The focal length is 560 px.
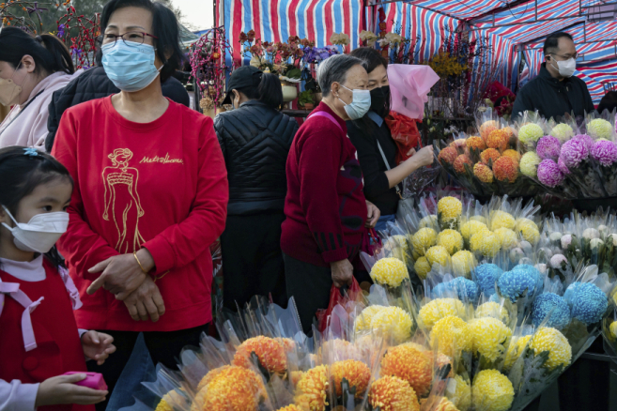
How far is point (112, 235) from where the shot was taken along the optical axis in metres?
1.52

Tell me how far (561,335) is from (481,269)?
337mm

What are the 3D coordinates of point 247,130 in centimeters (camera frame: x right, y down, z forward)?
(-32, -39, 299)

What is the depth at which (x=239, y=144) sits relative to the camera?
2.98 metres

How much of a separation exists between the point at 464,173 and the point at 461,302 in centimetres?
151

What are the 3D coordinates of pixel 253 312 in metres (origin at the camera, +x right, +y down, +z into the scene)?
(-0.10, 0.20, 1.06)

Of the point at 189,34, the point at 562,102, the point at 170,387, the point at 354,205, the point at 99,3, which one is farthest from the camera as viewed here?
the point at 99,3

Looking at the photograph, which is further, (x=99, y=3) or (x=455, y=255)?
(x=99, y=3)

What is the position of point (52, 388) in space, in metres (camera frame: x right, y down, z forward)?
(-0.47, 0.33, 1.04)

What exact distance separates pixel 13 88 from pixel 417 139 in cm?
180

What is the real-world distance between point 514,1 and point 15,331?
873 cm

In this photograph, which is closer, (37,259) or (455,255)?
(37,259)

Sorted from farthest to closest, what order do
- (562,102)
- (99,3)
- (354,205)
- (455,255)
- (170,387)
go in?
1. (99,3)
2. (562,102)
3. (354,205)
4. (455,255)
5. (170,387)

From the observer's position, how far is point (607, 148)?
85.5 inches

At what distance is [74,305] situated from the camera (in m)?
1.46

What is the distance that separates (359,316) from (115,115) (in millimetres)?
926

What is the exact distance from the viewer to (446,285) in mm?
1244

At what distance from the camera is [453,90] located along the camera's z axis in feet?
21.6

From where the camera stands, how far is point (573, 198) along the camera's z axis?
2.39 metres

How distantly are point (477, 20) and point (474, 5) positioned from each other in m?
0.61

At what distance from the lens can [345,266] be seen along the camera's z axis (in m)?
2.19

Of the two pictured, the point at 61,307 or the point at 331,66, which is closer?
the point at 61,307

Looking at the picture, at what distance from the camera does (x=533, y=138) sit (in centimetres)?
238
